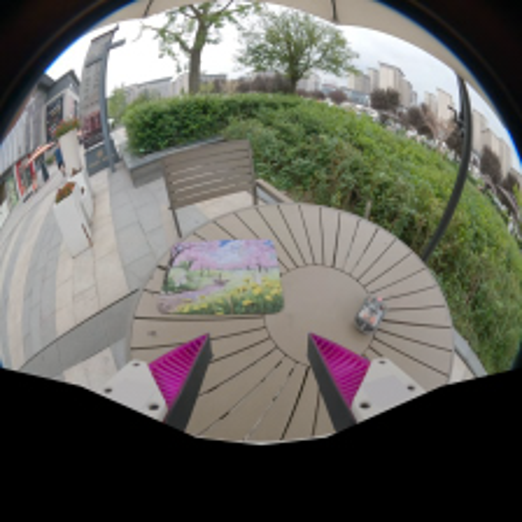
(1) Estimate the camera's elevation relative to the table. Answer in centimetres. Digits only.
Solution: 36.5
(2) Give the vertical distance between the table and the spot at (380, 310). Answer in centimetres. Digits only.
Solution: 2.6
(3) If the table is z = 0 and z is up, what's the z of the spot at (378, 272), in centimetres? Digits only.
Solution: 0.0
